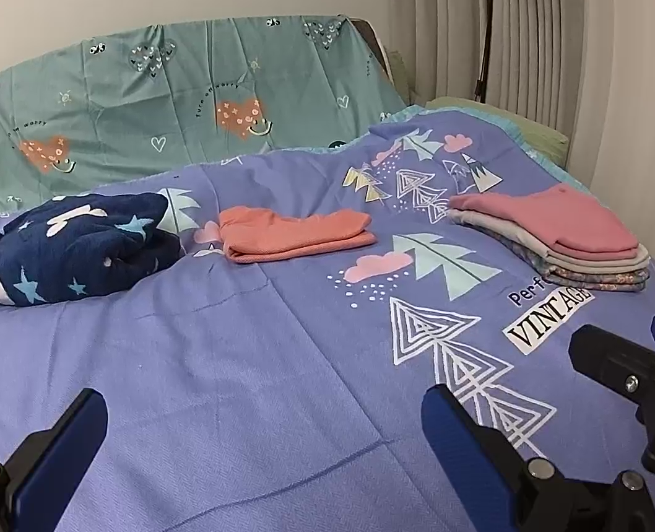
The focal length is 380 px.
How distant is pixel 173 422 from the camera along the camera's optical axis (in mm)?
252

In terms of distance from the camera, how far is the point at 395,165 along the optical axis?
80.7 cm

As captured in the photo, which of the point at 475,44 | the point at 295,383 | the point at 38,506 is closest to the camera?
the point at 38,506

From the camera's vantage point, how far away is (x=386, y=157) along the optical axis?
83.5 cm

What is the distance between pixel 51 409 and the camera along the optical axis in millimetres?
242

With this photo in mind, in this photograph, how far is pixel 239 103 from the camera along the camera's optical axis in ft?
3.451

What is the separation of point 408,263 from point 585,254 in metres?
0.227

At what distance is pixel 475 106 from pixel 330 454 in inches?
45.48

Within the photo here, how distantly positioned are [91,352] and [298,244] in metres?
0.272

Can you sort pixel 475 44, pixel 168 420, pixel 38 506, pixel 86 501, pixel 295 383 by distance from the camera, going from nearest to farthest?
1. pixel 38 506
2. pixel 86 501
3. pixel 168 420
4. pixel 295 383
5. pixel 475 44

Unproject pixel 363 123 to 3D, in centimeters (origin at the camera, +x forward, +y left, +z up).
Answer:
(114.5, -12.4, 44.7)

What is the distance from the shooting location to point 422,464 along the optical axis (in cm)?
23.7

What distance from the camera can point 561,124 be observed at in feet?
3.116

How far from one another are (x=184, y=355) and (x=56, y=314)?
0.185 m

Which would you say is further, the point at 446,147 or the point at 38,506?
the point at 446,147

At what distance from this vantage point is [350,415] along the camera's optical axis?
10.67 inches

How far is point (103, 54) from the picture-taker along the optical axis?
0.847 metres

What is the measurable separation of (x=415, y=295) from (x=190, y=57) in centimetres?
100.1

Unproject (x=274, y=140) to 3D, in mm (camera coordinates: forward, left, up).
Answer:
(1095, 150, 378)

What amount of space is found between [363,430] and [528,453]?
0.443ft

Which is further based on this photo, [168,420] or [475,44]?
[475,44]

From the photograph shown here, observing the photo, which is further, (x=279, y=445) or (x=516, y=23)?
(x=516, y=23)

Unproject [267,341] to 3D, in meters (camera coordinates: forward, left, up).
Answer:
(0.333, 0.053, -0.067)
